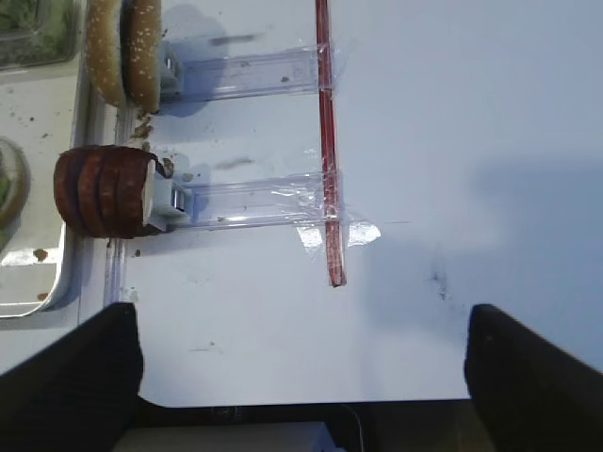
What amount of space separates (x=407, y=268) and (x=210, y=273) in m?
0.142

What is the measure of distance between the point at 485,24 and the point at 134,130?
0.958 feet

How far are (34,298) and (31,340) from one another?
3.1cm

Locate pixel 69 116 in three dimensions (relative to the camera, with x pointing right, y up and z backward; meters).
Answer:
(-0.195, 0.079, -0.385)

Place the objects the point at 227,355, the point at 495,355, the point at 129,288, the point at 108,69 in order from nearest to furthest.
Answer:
the point at 495,355
the point at 108,69
the point at 227,355
the point at 129,288

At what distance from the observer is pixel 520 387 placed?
9.4 centimetres

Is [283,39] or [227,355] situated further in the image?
[283,39]

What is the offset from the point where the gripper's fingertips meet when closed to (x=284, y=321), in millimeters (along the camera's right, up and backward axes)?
(-14, -44, -203)

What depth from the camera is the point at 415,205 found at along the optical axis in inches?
13.07

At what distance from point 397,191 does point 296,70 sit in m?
0.130

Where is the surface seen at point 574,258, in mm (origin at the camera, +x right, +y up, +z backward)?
(180, -31, -309)

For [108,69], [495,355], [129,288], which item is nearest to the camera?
[495,355]

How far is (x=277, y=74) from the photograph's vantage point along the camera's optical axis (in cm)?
37.4

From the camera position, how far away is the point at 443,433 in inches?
14.28

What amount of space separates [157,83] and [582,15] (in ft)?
1.056

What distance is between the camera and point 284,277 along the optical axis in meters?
0.330

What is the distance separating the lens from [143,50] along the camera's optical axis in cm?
29.9

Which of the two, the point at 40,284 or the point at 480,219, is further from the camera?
the point at 40,284

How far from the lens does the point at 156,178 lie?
0.311 metres

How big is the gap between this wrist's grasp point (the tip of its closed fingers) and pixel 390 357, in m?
0.207

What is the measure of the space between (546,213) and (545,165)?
3.5cm

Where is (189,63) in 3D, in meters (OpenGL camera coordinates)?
(-0.096, 0.124, -0.387)

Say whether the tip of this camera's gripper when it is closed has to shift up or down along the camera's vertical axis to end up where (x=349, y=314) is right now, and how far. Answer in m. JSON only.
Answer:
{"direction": "down", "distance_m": 0.039}

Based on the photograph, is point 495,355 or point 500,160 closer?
point 495,355

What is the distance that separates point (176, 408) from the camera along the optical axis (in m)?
0.321

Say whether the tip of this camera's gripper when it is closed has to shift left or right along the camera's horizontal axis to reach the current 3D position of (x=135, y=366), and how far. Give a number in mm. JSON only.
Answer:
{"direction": "left", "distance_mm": 42}

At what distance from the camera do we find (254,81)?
0.375 meters
